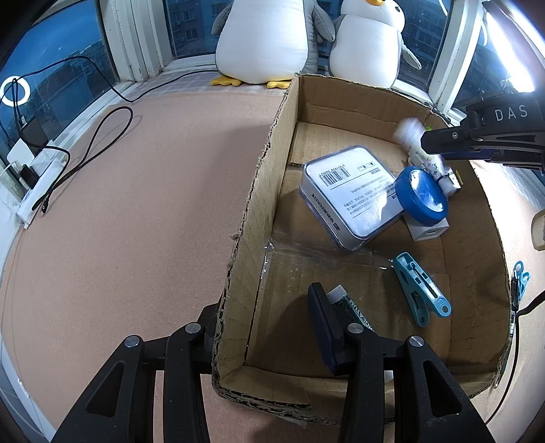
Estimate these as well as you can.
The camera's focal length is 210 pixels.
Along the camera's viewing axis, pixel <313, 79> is 185 mm out.
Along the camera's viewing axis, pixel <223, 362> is 69 mm out.
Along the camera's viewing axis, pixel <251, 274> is 111 mm out.
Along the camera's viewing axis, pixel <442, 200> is 126 mm out.
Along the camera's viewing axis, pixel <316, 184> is 140 mm out.
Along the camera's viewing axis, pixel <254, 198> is 103 mm out.
